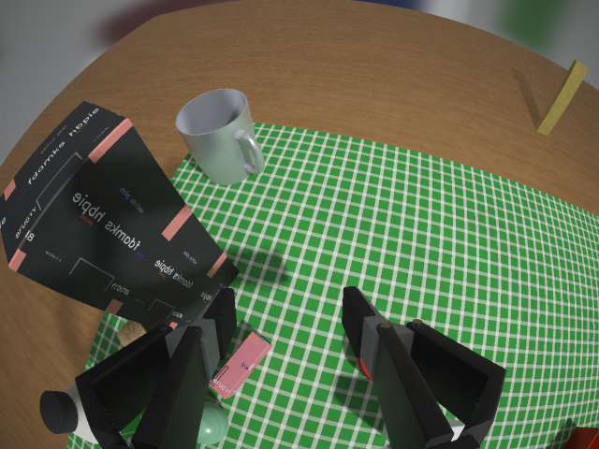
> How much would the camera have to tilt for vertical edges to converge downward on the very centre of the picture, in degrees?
29
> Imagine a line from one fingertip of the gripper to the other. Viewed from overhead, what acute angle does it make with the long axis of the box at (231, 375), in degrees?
52
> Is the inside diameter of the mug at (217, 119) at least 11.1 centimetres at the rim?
no
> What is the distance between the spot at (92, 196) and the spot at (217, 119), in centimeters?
24.4
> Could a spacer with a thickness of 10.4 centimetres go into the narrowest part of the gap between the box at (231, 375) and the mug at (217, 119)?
yes
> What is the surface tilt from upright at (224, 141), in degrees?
1
